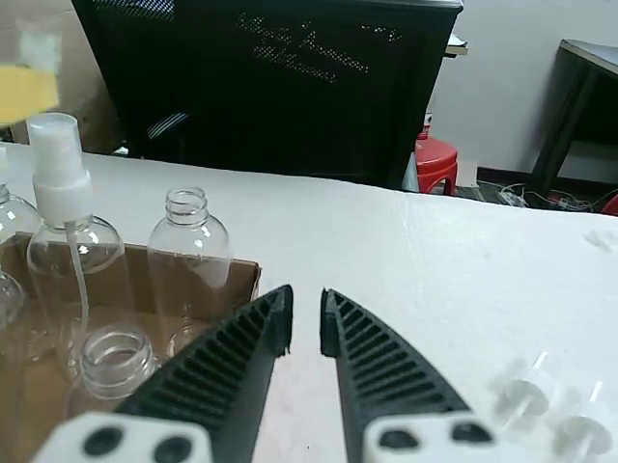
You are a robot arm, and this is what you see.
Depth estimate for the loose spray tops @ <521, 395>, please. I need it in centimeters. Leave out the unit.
28.6

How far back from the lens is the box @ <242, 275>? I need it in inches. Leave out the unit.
11.0

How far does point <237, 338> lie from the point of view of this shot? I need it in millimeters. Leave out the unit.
105

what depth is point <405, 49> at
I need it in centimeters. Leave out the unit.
52.5

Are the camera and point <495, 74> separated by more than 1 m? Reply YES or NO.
YES.

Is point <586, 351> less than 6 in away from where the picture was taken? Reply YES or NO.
NO.

